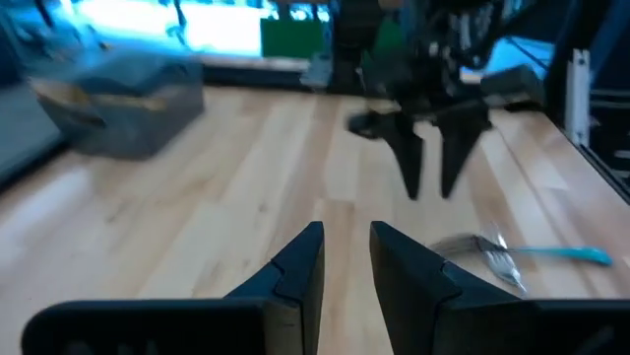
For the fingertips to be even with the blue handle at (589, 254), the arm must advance seventeen centimetres.
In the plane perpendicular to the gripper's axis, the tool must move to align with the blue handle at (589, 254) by twenty-five centimetres to the right and twelve centimetres down.
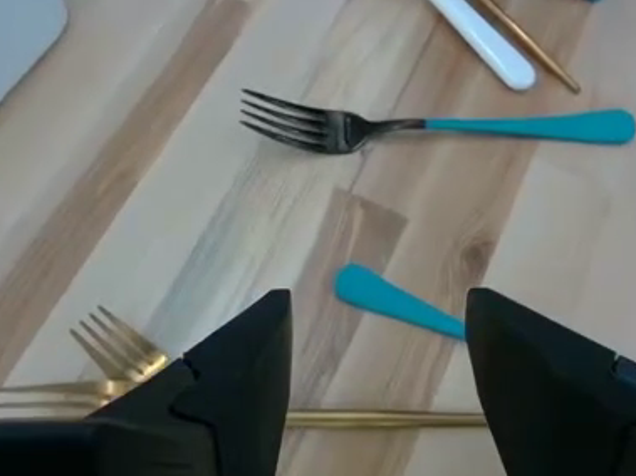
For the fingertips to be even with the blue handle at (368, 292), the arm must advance thirteen centimetres.
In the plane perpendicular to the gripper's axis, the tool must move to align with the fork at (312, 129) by two centimetres to the left and zero centimetres up.
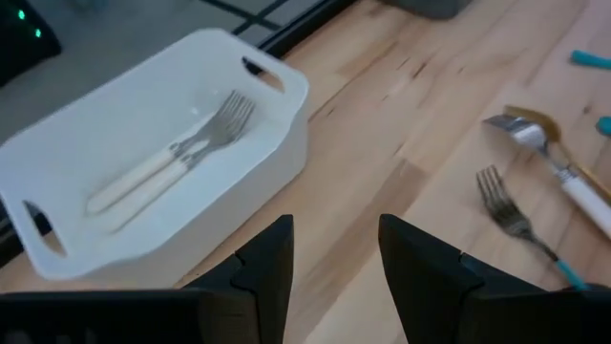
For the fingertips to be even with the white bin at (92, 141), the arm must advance fifteen centimetres.
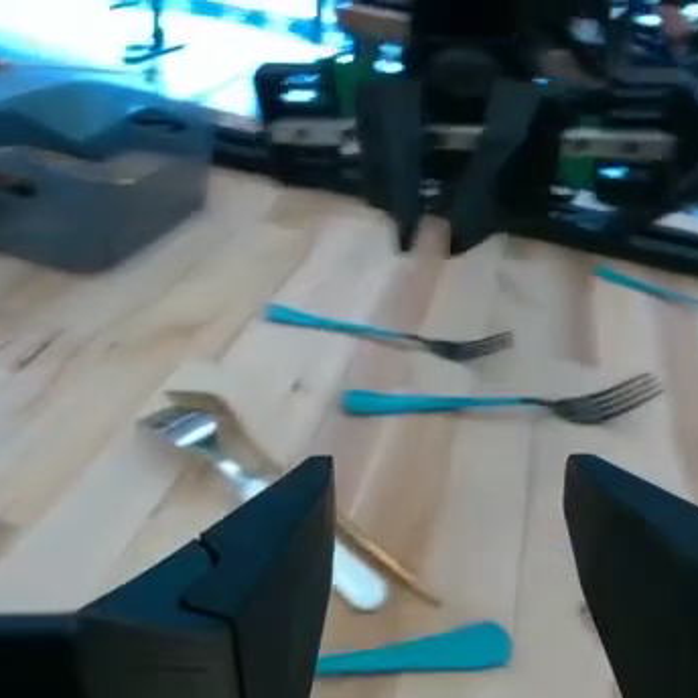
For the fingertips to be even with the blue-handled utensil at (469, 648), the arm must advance twelve centimetres.
